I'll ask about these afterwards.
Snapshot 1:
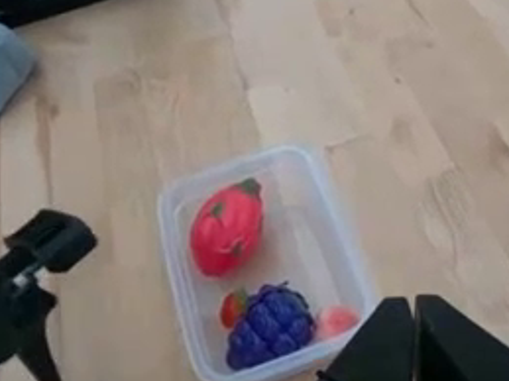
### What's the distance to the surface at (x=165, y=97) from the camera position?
62.5 cm

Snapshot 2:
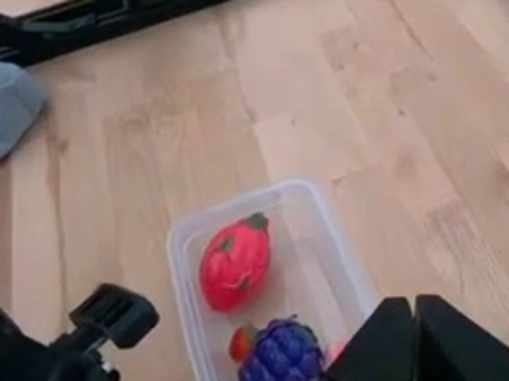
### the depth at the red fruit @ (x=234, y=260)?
46.3 cm

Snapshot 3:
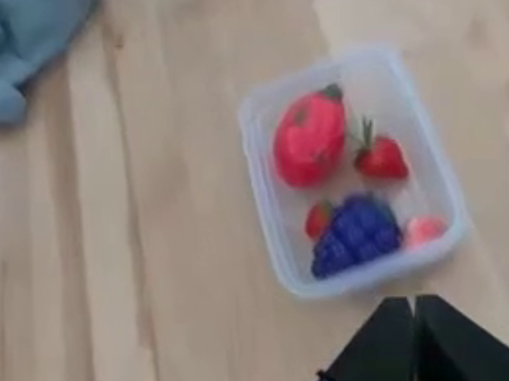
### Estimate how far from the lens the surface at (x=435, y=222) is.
39.3 cm

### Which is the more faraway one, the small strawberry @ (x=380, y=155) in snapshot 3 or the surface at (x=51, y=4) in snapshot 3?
the surface at (x=51, y=4) in snapshot 3

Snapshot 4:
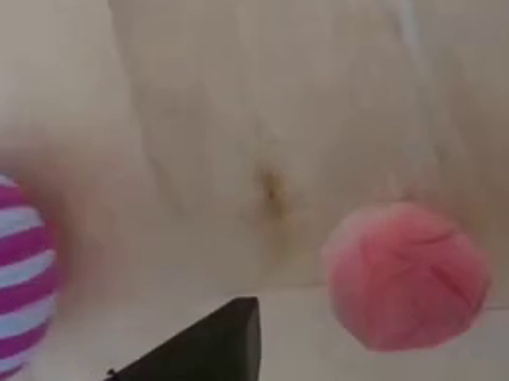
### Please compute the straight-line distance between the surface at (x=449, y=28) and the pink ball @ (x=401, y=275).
4.8 cm

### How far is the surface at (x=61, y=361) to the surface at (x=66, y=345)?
0.5 cm

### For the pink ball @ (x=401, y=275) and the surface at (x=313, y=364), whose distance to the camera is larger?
the surface at (x=313, y=364)

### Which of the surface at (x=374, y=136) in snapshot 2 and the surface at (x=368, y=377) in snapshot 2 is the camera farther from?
the surface at (x=374, y=136) in snapshot 2

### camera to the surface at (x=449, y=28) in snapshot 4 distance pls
11.7 cm

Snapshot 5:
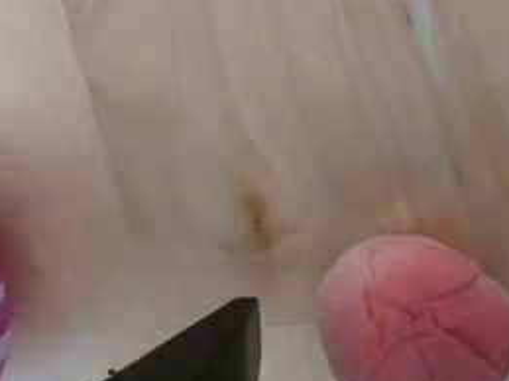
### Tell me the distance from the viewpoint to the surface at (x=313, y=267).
11.4 cm

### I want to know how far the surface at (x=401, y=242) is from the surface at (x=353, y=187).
1.4 cm

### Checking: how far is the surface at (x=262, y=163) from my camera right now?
11.2 cm

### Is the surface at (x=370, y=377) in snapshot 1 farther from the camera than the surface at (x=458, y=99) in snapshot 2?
nope

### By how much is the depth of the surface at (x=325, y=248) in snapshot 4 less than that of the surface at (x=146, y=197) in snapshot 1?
42.0 cm

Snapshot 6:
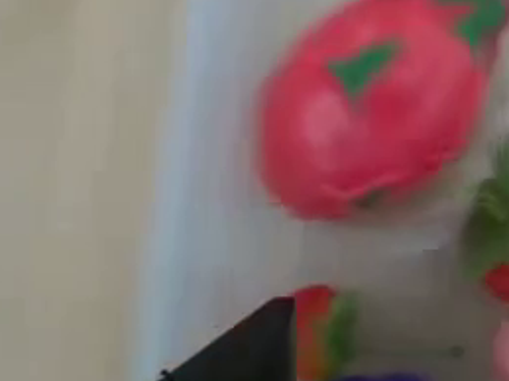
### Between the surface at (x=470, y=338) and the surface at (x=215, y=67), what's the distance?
11.1 cm

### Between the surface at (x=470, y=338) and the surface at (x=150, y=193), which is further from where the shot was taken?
the surface at (x=150, y=193)

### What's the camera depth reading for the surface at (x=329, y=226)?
18.2 cm

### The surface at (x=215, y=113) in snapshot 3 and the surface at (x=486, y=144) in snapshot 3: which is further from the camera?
the surface at (x=215, y=113) in snapshot 3

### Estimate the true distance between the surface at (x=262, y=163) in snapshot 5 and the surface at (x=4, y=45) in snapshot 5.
5.2 cm

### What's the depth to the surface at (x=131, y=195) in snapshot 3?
52.9 cm

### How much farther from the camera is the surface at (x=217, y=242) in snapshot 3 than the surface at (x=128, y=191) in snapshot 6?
27.0 cm

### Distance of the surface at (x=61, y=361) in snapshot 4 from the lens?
16.5 cm

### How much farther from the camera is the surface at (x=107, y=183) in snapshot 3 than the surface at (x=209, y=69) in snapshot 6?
34.1 cm

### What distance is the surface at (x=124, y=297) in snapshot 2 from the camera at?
40.3 cm

